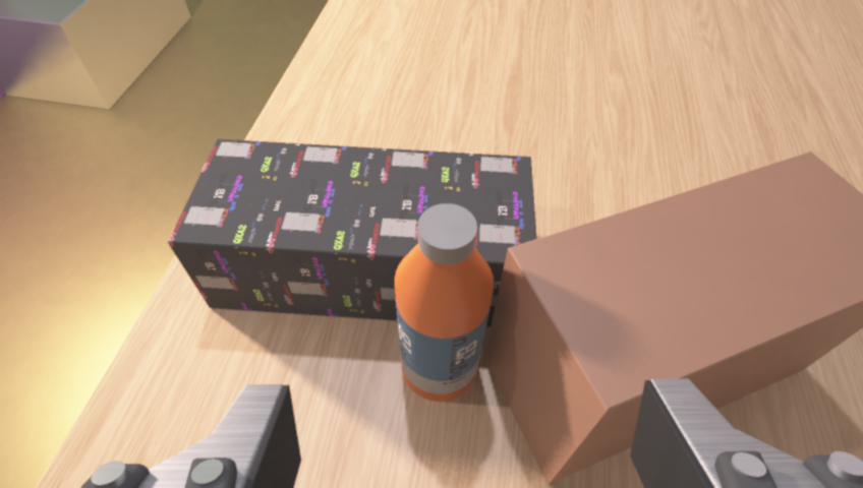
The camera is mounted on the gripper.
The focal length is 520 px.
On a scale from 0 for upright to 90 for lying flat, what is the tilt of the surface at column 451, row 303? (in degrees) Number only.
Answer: 26
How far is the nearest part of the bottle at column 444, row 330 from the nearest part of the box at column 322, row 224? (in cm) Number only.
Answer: 0.6
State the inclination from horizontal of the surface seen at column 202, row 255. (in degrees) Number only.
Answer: 90
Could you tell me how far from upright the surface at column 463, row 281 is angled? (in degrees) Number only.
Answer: 26
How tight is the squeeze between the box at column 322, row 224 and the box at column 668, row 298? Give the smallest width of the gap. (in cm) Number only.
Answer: 1.1
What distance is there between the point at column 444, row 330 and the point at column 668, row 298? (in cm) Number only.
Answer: 11.9
